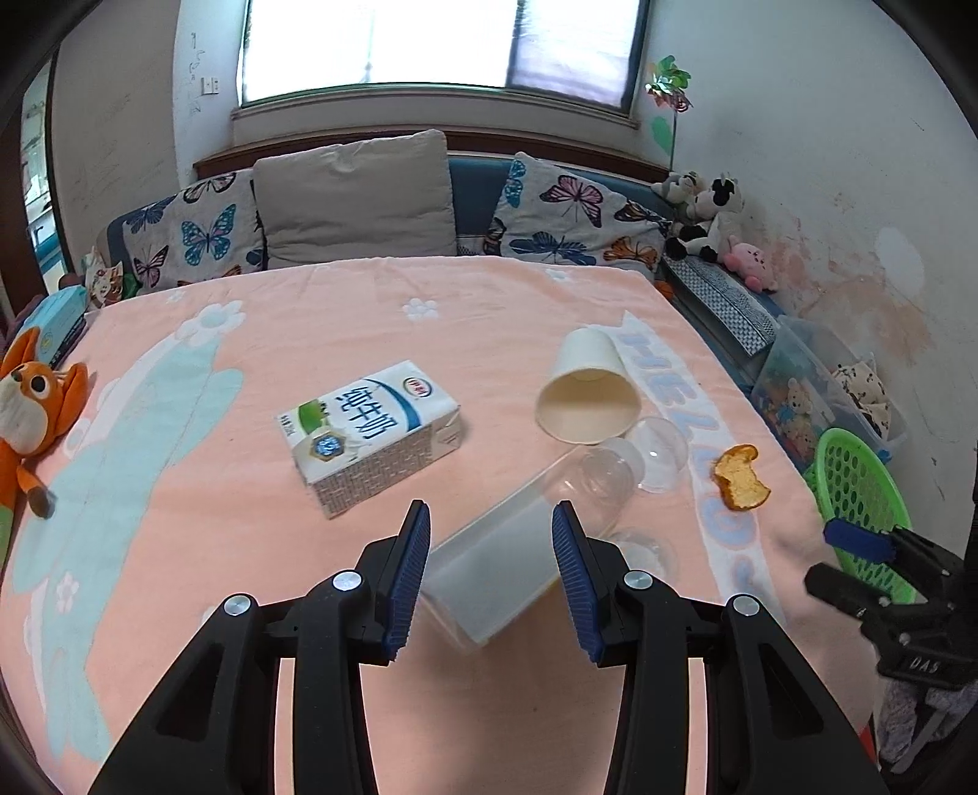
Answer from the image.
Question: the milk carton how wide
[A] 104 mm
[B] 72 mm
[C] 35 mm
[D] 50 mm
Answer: [B]

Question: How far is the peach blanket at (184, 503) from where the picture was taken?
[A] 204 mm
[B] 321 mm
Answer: [A]

